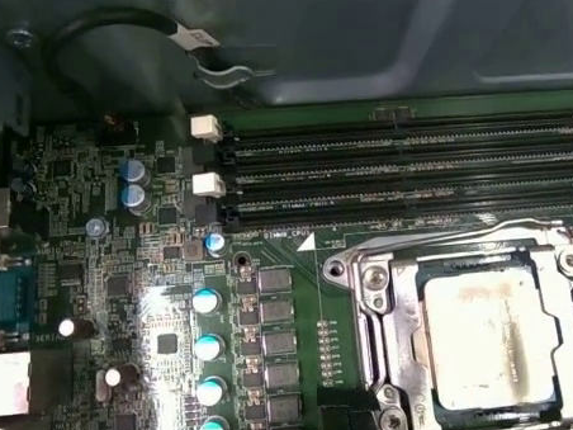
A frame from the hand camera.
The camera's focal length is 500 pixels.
Pixel (269, 212) sits deeper in the scene than pixel (69, 58), by one inch.
Pixel (88, 131) sits deeper in the scene than pixel (450, 357), by one inch.
From the cpu @ (488, 339) to pixel (269, 212) it is three inches.
The vector from pixel (548, 156) to the green motherboard @ (292, 199) has a length of four inches.
Pixel (331, 286) and pixel (450, 357) sit about two inches from each other.
In the real scene, pixel (88, 131) and pixel (458, 187) are separated by five inches, point to point.
As far as I can tell, pixel (331, 286) is seven inches from the camera.
